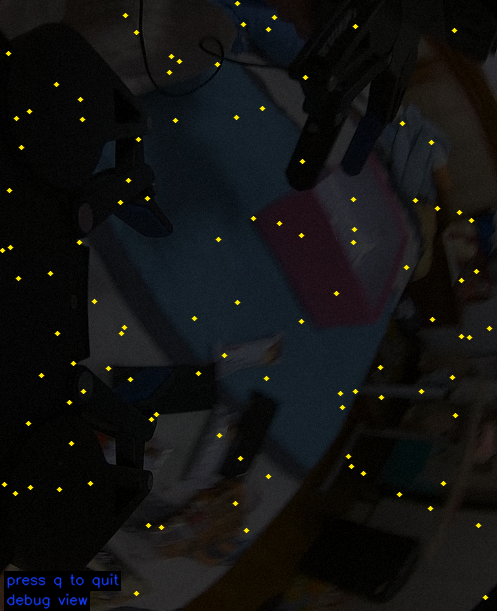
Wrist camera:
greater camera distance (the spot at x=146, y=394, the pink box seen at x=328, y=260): the pink box seen at x=328, y=260
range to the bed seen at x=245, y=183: 395 mm
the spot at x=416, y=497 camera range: 963 mm
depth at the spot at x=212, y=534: 254 mm
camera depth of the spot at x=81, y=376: 54 mm
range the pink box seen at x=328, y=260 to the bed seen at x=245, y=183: 168 mm
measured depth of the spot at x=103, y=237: 264 mm
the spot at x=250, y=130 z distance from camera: 422 mm
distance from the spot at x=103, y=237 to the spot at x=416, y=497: 1672 mm
